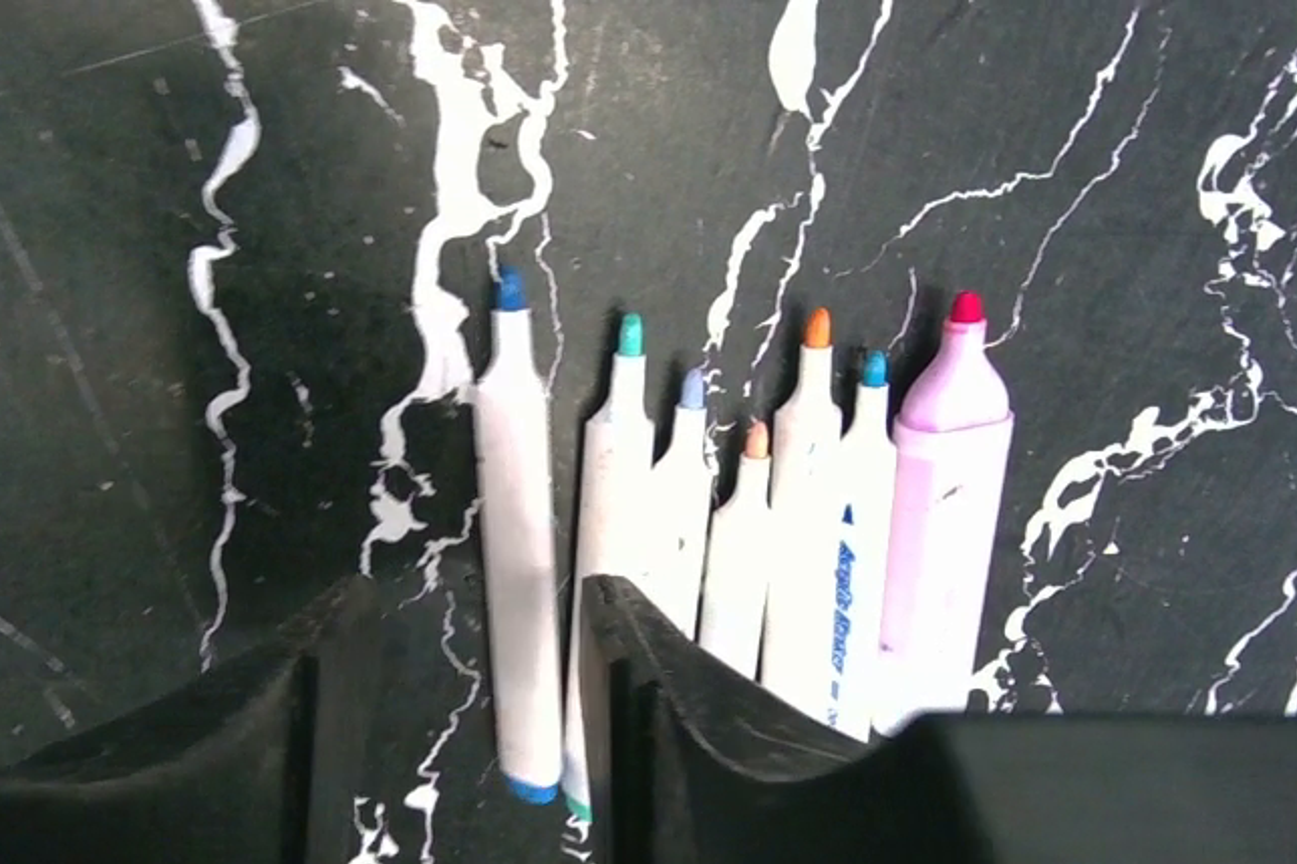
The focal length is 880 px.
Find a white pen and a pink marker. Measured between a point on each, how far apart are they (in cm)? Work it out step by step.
White pen: pixel (510, 401), depth ≈ 15.6 cm
Pink marker: pixel (955, 411), depth ≈ 16.9 cm
Difference in the image plane ≈ 8.6 cm
Depth difference = 16.9 - 15.6 = 1.3 cm
Distance = √(difference in the image plane² + depth difference²) = √(8.6² + 1.3²) = 8.7 cm
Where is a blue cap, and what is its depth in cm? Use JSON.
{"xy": [510, 291], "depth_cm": 14.8}
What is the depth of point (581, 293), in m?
0.153
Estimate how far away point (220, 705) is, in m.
0.087
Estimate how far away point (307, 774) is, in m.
0.105
